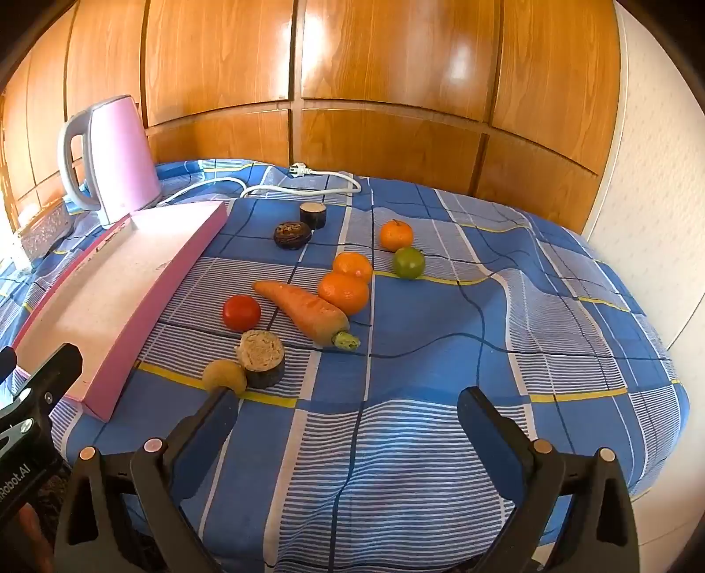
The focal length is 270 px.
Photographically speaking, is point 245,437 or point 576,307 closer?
point 245,437

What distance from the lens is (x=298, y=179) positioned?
453 mm

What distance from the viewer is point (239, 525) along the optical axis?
0.323 feet

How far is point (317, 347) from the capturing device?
198mm

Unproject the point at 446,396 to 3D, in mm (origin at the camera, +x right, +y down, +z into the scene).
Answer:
(65, 58, 163)

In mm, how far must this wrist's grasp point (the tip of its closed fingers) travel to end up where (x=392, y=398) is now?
37

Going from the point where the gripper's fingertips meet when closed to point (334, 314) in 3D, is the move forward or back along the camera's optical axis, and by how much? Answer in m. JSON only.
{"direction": "forward", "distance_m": 0.058}

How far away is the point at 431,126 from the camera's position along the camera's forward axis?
1.416 ft

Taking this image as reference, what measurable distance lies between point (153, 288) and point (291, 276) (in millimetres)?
134

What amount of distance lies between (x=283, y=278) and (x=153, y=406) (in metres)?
0.17

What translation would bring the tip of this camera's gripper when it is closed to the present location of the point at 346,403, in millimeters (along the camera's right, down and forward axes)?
(-1, 24, 33)

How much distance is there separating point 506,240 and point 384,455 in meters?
0.36

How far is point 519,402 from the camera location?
0.541ft

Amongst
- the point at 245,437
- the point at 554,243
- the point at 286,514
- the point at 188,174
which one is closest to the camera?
the point at 286,514

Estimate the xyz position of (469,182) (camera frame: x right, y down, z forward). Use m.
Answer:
(0.269, -0.274, 0.504)

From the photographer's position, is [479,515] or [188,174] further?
[188,174]

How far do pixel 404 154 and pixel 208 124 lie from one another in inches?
16.89

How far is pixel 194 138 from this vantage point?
450 mm

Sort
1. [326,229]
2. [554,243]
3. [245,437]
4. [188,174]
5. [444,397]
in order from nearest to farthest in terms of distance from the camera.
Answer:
1. [245,437]
2. [444,397]
3. [326,229]
4. [554,243]
5. [188,174]

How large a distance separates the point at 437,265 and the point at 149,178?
0.51 m

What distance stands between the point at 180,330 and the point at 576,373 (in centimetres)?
36.0

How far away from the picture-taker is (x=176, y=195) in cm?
41.2

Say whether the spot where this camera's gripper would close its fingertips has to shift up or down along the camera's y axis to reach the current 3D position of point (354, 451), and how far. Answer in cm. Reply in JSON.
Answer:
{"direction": "down", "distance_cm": 3.7}

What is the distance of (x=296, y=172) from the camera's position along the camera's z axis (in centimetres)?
49.7

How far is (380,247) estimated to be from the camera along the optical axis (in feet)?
1.04

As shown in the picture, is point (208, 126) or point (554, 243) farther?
point (208, 126)

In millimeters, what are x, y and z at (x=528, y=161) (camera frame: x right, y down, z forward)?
(410, -330, 441)
